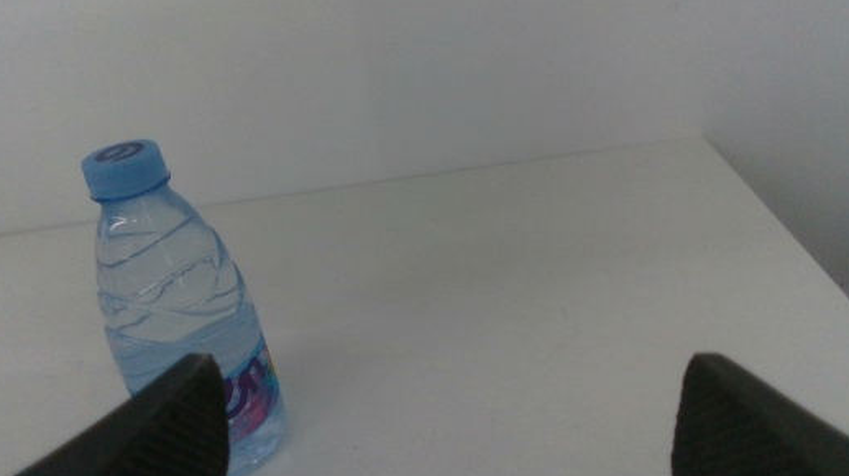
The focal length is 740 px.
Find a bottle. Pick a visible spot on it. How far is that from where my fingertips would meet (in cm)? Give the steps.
Where the fingertips would meet: pixel (447, 416), depth: about 11.9 cm
Bottle: pixel (176, 307), depth: about 31.6 cm
Forward = object depth - fingertip depth = 31.6 - 11.9 = 19.7 cm
Right of the fingertips: about -10.3 cm
Down from the fingertips: about 0.7 cm
Distance = sqrt(forward^2 + right^2 + down^2) = sqrt(19.7^2 + (-10.3)^2 + 0.7^2) = 22.2 cm
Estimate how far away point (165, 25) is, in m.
0.583
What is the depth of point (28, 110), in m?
0.617
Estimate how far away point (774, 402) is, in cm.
9.7
